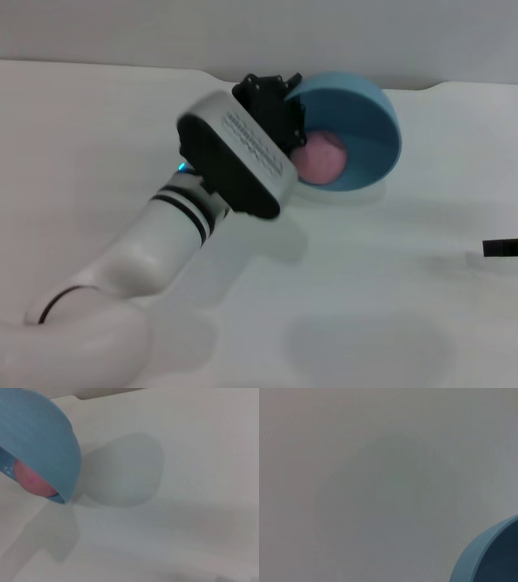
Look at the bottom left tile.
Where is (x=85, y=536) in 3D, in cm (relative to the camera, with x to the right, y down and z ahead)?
(-6.7, 7.3, 34.9)

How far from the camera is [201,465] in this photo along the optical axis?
31.1 centimetres

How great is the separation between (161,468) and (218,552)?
0.136 metres

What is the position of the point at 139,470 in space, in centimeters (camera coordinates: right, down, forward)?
(1.0, -2.2, 35.8)

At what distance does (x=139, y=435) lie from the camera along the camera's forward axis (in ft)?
1.288

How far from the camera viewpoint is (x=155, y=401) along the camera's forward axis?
1.351 ft

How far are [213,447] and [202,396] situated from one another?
96 millimetres

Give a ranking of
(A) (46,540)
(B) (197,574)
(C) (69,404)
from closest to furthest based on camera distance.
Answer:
(B) (197,574), (A) (46,540), (C) (69,404)

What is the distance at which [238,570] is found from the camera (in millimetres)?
235

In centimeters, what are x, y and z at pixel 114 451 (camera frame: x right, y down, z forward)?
(-3.0, -5.6, 40.5)

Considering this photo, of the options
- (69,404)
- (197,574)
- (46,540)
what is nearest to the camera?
(197,574)

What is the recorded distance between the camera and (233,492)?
0.274m

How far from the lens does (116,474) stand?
377mm

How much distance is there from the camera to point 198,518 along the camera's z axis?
0.918 ft

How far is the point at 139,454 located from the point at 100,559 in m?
0.162

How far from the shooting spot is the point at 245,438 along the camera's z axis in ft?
0.981

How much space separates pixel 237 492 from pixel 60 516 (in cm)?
26.5

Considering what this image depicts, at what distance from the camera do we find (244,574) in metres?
0.232

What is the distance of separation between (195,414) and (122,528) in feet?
0.633

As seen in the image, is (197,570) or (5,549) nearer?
(197,570)

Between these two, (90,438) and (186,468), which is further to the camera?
(90,438)

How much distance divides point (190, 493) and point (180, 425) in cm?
11.4
